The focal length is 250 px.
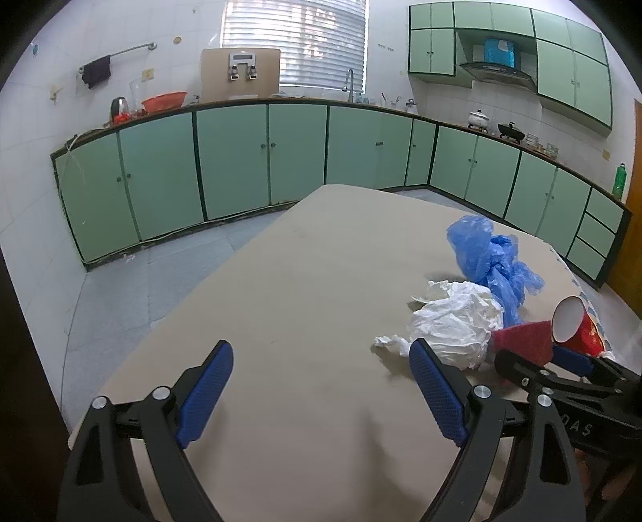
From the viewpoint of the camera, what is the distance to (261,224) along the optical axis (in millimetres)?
1459

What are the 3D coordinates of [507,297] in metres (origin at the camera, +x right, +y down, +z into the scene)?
(0.159, 0.020, 0.165)

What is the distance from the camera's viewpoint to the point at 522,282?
178 millimetres

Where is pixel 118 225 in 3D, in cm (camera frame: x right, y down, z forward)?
(-115.0, -27.1, 102.3)

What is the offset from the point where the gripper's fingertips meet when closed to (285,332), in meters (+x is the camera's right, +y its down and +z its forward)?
(-0.028, 0.011, 0.058)

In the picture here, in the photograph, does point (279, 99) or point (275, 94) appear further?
point (275, 94)

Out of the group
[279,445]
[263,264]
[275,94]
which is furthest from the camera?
[275,94]

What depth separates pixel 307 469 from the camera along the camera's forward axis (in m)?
0.105

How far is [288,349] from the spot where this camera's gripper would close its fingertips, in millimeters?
55

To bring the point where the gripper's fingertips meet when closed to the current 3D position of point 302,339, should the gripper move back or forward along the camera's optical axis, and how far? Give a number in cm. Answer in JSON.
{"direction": "forward", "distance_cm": 5.3}

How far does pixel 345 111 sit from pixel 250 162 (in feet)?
2.482

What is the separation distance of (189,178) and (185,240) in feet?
1.208

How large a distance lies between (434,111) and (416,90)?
13.65 inches

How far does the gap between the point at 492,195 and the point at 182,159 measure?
7.911 ft

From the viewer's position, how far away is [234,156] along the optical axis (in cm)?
124.7

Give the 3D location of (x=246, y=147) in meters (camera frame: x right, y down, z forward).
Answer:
(-0.438, -0.734, 1.253)

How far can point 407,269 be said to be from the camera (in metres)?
0.264

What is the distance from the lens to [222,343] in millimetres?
103

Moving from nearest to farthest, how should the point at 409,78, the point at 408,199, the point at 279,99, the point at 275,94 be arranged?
the point at 408,199
the point at 279,99
the point at 275,94
the point at 409,78

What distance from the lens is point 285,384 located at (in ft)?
0.496

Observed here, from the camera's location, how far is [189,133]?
1018 mm

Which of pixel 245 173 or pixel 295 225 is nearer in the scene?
pixel 295 225

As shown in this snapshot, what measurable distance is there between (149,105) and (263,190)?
91.1 cm

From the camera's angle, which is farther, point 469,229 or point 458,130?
point 458,130

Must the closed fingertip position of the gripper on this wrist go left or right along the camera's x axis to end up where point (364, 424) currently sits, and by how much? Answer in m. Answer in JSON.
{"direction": "right", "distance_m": 0.027}

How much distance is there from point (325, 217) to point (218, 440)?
12.62 inches

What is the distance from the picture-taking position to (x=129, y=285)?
0.947 meters
